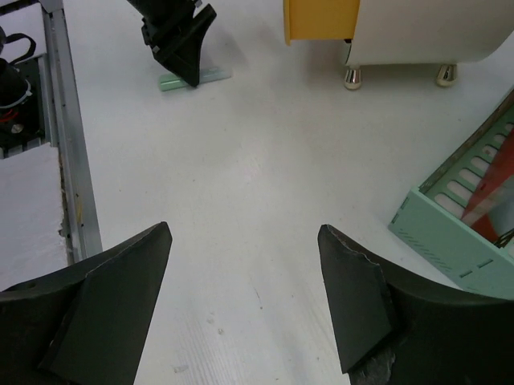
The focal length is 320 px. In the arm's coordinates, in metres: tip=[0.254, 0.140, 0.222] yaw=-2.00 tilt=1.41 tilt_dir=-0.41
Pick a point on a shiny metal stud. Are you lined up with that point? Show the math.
Shiny metal stud: pixel (446, 76)
Going straight down, the gripper lands at: (270, 311)
Error right in the picture ≈ 0.243 m
Error up in the picture ≈ 0.293 m
Picture right, in the arm's axes = (cos(yaw), sin(yaw)) = (cos(-2.00), sin(-2.00)) = (-0.416, -0.909)
Picture up, in the arm's axes = (-sin(yaw), cos(yaw)) = (0.909, -0.416)
Move = error right × picture right + error up × picture up = 0.243 × (-0.416, -0.909) + 0.293 × (0.909, -0.416) = (0.165, -0.343) m
Target = tip + move = (0.254, 0.140) + (0.165, -0.343) = (0.419, -0.203) m
Distance to move = √(0.165² + (-0.343)²) = 0.381 m
Lined up (within 0.02 m)? 0.381 ≥ 0.02, so no
